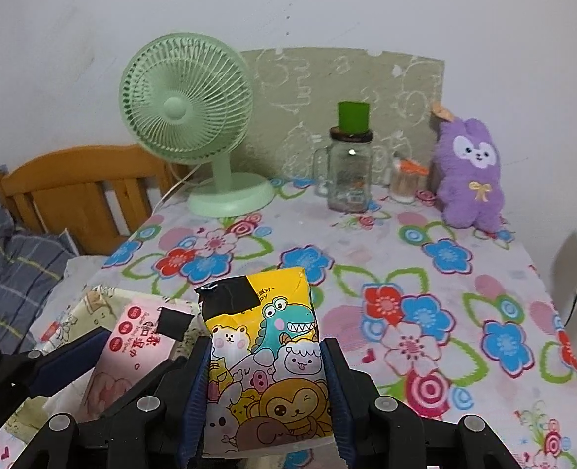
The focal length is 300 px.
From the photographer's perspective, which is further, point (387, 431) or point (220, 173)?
point (220, 173)

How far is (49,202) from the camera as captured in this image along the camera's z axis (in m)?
0.804

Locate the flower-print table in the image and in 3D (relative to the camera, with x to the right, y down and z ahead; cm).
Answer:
[442, 287], at (20.3, 6.4, 35.8)

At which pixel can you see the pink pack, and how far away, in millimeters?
[136, 346], 130 millimeters

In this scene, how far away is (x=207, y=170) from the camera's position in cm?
67.3

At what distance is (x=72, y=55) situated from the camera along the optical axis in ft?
1.797

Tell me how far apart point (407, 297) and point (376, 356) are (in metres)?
0.100

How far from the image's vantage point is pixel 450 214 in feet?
1.562

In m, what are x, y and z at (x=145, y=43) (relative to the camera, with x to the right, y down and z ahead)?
(-0.305, -0.443, 0.530)

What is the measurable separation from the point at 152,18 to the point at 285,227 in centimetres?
55.2

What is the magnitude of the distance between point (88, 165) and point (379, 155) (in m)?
0.738

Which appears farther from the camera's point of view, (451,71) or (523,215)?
(523,215)

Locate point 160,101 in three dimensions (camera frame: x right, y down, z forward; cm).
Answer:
(-17.6, -19.4, 37.6)

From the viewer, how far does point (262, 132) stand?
622mm

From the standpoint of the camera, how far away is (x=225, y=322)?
4.40 inches

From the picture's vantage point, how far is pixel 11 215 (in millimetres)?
857

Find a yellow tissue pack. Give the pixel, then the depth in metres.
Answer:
[264,351], 0.101 metres

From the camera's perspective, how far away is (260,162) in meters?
0.659

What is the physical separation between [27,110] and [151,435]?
1.092 m

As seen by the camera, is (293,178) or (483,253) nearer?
(483,253)
